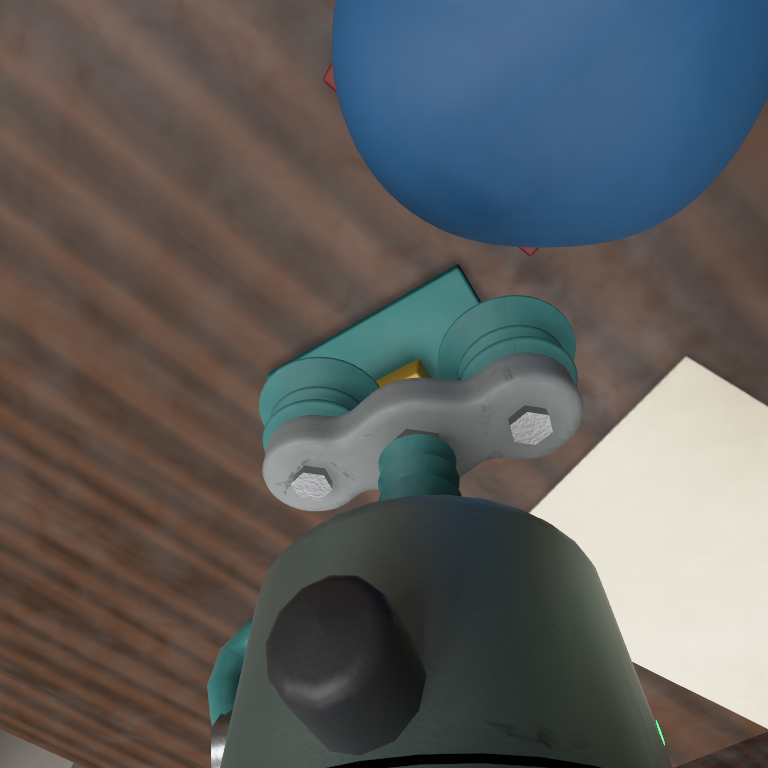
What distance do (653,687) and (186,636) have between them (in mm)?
475

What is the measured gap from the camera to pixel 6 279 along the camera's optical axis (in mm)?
380

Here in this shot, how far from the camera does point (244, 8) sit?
0.283m

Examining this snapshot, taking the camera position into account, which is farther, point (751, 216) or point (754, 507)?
point (754, 507)

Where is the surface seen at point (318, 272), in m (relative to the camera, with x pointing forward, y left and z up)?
(0.350, 0.043, 0.073)

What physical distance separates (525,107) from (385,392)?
7.6 cm

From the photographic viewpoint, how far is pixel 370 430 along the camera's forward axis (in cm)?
11.0

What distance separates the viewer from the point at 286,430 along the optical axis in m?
0.116

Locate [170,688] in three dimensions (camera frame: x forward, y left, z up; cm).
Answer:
(62.2, 24.9, -35.5)

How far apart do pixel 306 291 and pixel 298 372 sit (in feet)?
0.781

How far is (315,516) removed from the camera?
0.459 meters

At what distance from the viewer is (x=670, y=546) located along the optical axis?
425 millimetres

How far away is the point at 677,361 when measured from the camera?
1.152 ft

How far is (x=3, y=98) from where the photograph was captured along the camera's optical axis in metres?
0.319

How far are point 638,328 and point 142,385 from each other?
1.176 ft

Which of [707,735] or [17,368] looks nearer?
[17,368]

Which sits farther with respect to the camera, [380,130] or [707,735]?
[707,735]

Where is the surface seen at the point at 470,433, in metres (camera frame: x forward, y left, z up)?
(0.110, -0.018, -0.010)

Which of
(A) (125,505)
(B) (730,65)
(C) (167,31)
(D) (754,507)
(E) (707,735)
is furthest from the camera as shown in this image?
(E) (707,735)

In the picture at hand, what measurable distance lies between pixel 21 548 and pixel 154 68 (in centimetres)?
46.8

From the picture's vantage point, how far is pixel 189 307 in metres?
0.374

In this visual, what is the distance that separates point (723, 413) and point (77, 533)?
554 millimetres

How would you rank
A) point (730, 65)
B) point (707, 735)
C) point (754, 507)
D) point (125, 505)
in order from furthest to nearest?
point (707, 735) > point (125, 505) > point (754, 507) > point (730, 65)
